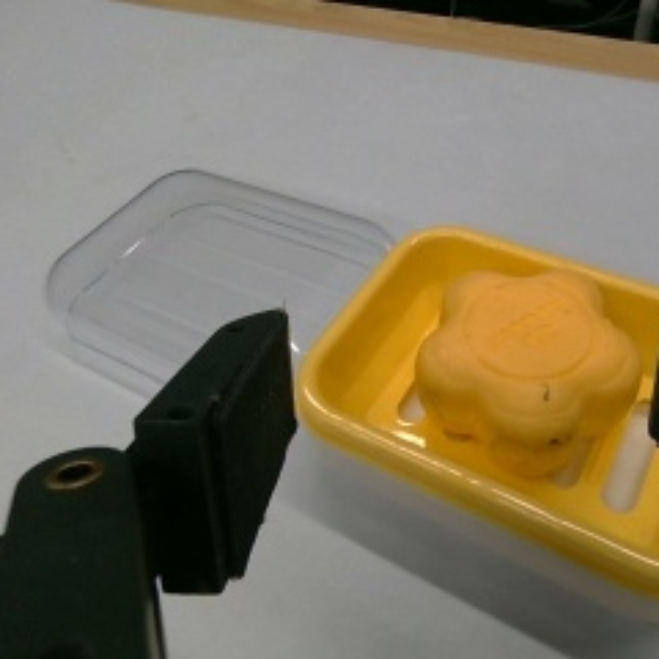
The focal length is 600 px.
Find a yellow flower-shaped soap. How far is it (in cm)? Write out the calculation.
Pixel: (525, 363)
Edges: (441, 320), (625, 412)
Apparent size = sqrt((625 - 441)**2 + (412 - 320)**2) = 206 px
Physical size ~ 5.8 cm
Distance from the camera = focal length * physical size / apparent size = 600 * 5.8 / 206 = 16.9 cm
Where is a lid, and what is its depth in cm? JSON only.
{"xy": [215, 251], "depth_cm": 27.2}
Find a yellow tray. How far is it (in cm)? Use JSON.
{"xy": [654, 528], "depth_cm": 17.1}
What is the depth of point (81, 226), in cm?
29.1
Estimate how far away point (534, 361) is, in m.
0.16
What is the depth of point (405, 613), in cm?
16.8
